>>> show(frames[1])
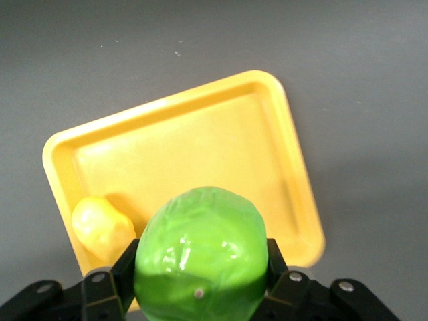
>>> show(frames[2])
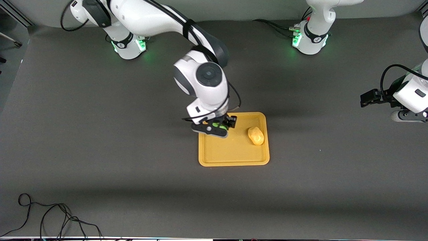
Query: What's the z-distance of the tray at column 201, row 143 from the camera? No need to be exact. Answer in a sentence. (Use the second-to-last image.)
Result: Its depth is about 14 inches.
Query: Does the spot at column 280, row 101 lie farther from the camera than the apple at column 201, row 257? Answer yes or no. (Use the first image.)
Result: Yes
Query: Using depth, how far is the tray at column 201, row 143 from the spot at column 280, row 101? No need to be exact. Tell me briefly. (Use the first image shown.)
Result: About 5 inches.
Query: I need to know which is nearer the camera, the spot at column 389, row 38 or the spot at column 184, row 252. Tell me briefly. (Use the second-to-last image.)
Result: The spot at column 184, row 252, it seems.
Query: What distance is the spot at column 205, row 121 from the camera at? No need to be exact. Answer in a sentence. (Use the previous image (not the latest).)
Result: It's 14 inches away.
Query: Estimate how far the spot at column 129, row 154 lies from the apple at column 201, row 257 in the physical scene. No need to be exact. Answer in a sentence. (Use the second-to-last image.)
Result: That's roughly 11 inches.
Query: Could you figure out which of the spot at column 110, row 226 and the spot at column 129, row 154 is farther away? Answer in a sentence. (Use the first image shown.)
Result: The spot at column 129, row 154 is the farther one.
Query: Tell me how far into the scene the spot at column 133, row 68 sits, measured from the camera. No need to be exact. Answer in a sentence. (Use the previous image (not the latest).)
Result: That's 14 inches.
